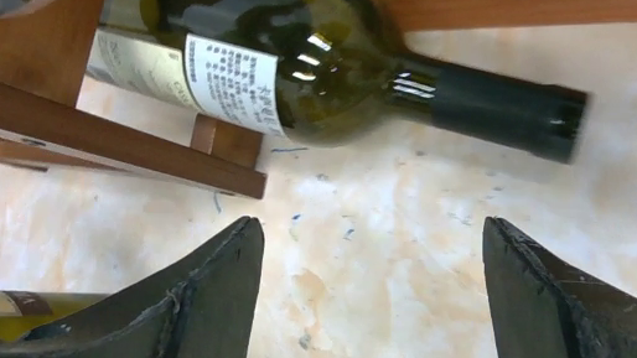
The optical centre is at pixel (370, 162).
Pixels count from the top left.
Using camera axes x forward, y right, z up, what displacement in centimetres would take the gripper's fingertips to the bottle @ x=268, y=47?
6.2, -4.0, 6.5
